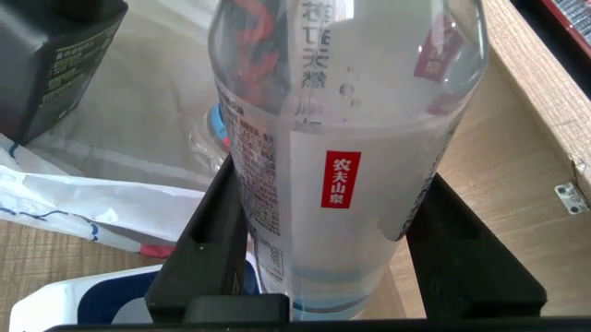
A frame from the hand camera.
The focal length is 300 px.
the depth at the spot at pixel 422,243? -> Roughly 9.3 centimeters.
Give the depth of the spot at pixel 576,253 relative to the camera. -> Roughly 24.4 centimeters.
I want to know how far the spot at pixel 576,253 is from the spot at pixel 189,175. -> Roughly 32.6 centimeters.
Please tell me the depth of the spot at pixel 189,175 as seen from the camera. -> Roughly 25.8 centimeters.
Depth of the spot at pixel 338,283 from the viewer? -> Roughly 9.9 centimeters.
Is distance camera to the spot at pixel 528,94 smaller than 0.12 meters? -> No.
